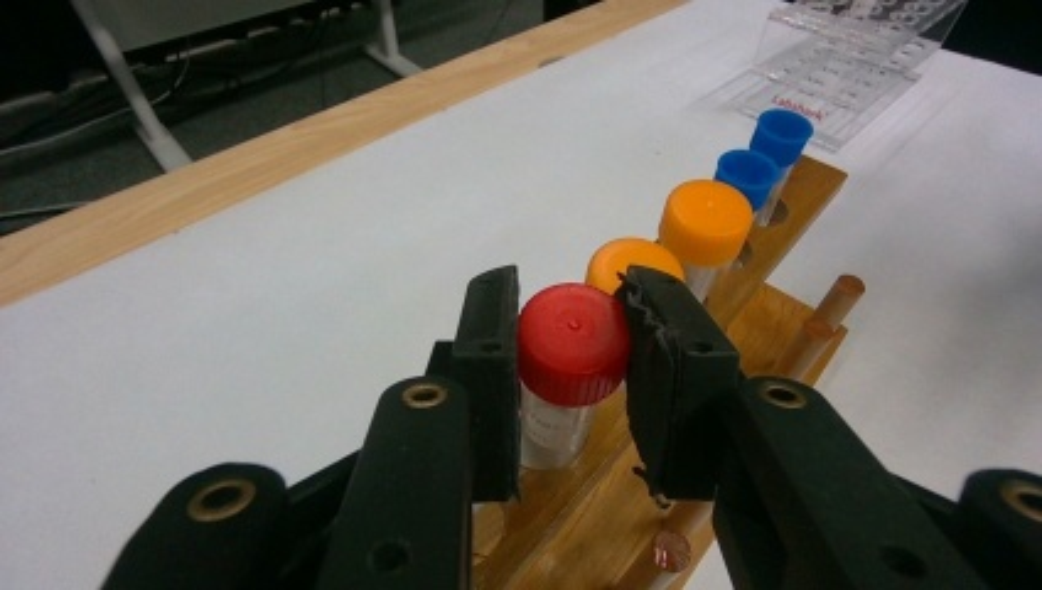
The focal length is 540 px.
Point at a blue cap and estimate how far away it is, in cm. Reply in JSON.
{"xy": [782, 131], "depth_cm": 16.3}
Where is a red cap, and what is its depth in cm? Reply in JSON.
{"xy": [573, 335], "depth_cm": 8.6}
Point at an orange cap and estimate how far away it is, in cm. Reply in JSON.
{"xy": [706, 215], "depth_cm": 12.6}
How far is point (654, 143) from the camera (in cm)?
37.5
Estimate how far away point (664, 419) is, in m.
0.075
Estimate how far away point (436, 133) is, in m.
0.379
